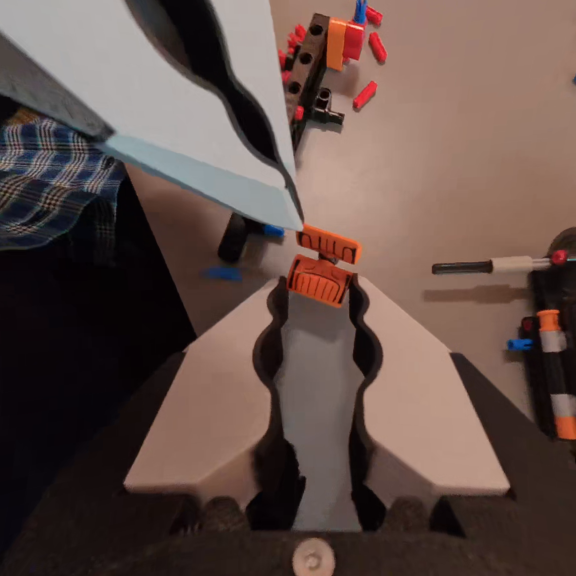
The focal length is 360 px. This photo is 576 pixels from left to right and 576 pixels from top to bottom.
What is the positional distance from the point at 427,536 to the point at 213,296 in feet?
0.428

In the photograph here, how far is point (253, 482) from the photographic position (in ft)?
0.227

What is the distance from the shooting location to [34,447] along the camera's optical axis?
143mm

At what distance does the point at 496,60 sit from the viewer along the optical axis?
187 millimetres

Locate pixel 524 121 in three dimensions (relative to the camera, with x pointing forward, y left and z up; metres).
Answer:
(0.176, -0.119, 0.083)

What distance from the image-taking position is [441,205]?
16.7 cm

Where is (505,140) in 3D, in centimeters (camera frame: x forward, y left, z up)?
(17.4, -10.9, 7.2)

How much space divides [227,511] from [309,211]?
0.137 meters

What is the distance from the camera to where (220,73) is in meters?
0.094

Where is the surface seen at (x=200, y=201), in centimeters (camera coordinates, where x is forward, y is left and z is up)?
(17.6, 4.0, 4.0)

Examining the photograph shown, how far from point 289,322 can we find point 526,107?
0.530ft

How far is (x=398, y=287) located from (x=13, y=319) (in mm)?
166

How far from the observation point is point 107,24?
7.3 cm

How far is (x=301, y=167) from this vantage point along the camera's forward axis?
7.01 inches

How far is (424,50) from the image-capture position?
0.629ft

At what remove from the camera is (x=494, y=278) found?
0.507 feet
